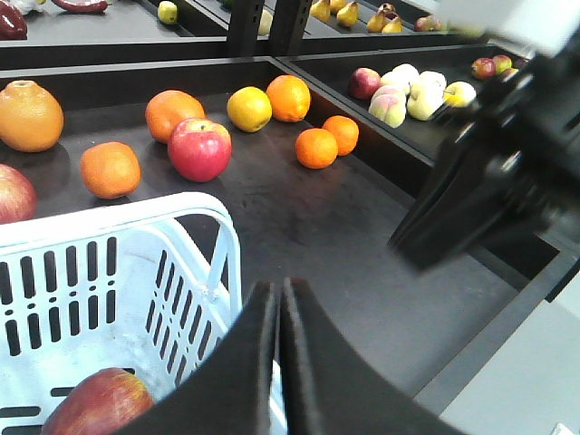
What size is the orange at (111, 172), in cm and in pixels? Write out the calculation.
Physical size ~ 7.2 cm
Edge pixels: (104, 143), (117, 197)
Size in pixels = sqrt((117 - 104)**2 + (197 - 143)**2) = 56 px
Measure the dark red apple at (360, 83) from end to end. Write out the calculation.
Physical size ~ 7.9 cm
Edge pixels: (348, 83), (380, 83)
Size in pixels = 380 - 348 = 32 px
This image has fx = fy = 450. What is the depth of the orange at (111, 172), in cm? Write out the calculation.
Distance = focal length * physical size / size in pixels = 450 * 7.2 / 56 = 57.9 cm
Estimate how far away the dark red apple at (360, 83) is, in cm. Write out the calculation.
Distance = focal length * physical size / size in pixels = 450 * 7.9 / 32 = 111.1 cm
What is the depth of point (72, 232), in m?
0.23
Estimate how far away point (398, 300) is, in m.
0.60
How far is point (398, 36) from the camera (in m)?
1.43
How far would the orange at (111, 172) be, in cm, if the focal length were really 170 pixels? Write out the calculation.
Distance = focal length * physical size / size in pixels = 170 * 7.2 / 56 = 21.9 cm
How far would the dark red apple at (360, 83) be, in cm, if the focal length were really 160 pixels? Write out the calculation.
Distance = focal length * physical size / size in pixels = 160 * 7.9 / 32 = 39.5 cm
